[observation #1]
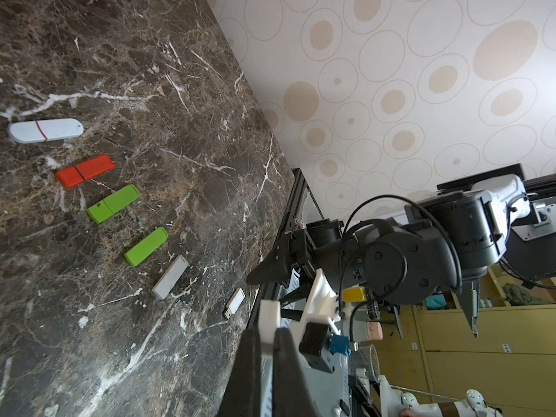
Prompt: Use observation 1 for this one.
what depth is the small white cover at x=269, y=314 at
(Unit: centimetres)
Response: 9.5 cm

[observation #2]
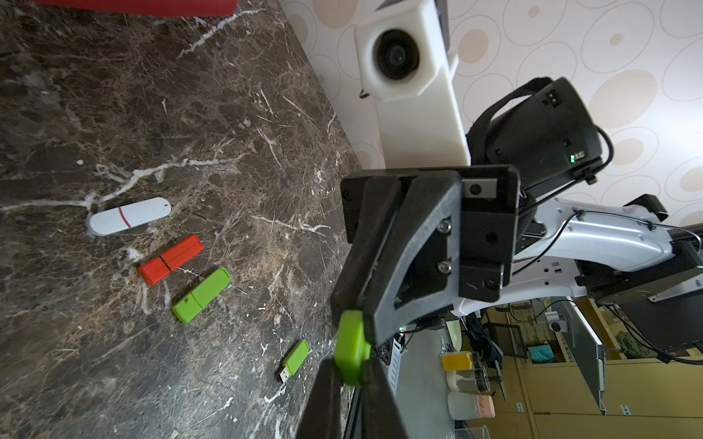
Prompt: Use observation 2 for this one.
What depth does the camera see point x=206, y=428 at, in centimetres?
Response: 22.7 cm

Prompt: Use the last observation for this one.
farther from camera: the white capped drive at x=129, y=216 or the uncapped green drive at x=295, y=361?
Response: the uncapped green drive

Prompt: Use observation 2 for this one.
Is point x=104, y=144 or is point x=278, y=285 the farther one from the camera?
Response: point x=278, y=285

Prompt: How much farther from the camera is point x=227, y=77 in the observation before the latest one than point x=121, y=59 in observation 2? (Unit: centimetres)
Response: 29.3 cm

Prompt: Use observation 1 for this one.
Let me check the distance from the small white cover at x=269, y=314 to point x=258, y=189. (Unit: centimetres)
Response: 46.2 cm

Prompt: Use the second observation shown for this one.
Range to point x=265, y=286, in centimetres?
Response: 32.4 cm

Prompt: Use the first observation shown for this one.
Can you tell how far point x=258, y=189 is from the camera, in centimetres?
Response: 54.7 cm

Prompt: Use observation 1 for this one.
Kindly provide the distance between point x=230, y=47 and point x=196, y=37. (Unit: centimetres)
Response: 13.5 cm

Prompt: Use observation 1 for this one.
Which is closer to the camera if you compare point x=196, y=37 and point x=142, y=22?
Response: point x=142, y=22

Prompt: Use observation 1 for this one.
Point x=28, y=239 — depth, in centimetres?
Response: 19.2 cm

